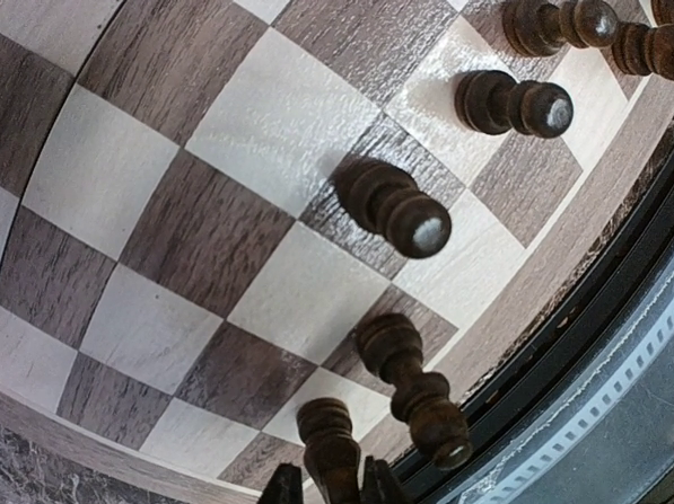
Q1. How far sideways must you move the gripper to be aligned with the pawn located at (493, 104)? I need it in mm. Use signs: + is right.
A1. 33

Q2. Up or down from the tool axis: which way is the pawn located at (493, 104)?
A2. up

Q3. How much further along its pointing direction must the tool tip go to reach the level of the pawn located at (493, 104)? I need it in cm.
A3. 1.6

